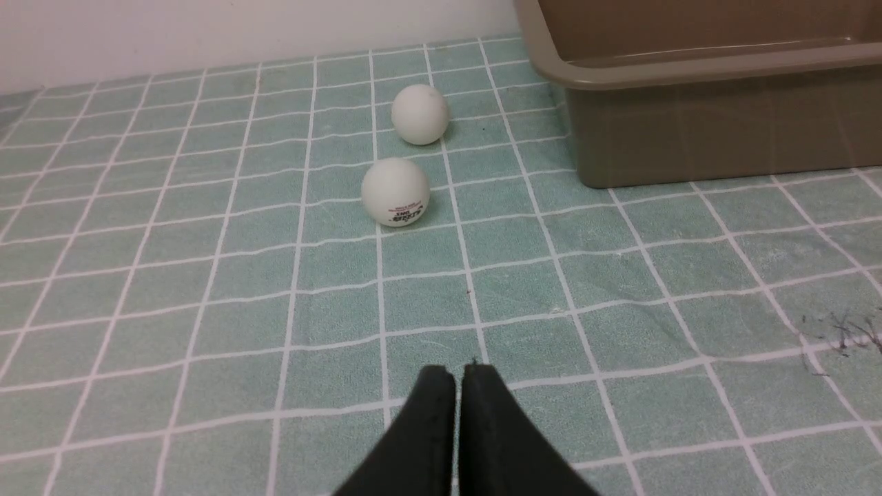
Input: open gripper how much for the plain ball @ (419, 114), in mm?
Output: 38mm
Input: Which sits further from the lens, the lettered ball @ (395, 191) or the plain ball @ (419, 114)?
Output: the plain ball
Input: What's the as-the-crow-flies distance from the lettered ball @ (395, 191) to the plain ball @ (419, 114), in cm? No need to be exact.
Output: 9cm
